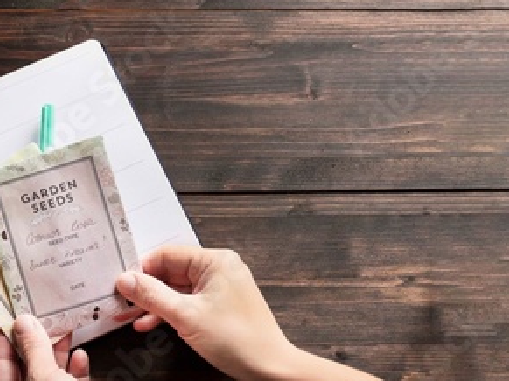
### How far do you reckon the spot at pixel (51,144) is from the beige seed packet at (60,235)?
About 6.9 cm

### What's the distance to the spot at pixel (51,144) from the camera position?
About 109.0 cm

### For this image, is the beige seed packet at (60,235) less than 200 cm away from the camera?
Yes

